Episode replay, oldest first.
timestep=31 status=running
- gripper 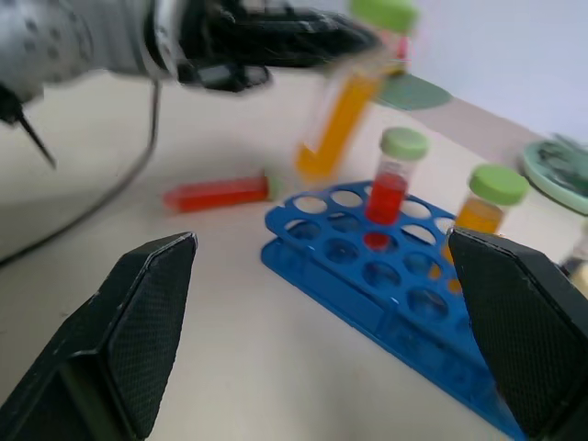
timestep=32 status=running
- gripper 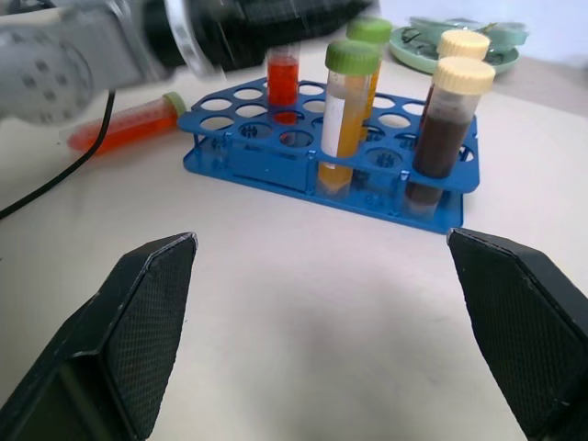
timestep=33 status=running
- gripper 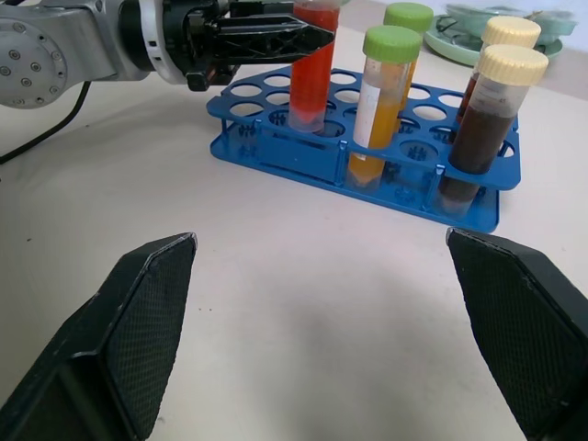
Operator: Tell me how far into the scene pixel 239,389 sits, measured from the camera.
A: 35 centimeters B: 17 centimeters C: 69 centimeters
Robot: B: 17 centimeters
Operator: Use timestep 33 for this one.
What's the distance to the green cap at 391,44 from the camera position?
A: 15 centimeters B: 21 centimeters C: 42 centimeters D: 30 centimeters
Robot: B: 21 centimeters
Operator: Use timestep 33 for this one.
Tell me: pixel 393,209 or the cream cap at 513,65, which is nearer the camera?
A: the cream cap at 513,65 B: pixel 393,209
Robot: A: the cream cap at 513,65
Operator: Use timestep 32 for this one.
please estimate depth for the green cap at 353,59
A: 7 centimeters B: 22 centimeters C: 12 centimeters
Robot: B: 22 centimeters
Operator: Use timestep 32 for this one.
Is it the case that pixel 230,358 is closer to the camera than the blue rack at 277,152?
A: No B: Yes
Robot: B: Yes
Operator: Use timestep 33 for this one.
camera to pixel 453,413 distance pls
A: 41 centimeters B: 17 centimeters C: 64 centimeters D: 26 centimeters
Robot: B: 17 centimeters
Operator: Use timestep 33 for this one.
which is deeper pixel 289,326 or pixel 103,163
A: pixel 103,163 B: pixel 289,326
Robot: A: pixel 103,163
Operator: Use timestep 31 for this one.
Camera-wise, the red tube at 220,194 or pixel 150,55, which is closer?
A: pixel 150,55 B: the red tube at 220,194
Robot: A: pixel 150,55
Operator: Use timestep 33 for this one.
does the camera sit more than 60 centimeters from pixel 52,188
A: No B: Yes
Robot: A: No
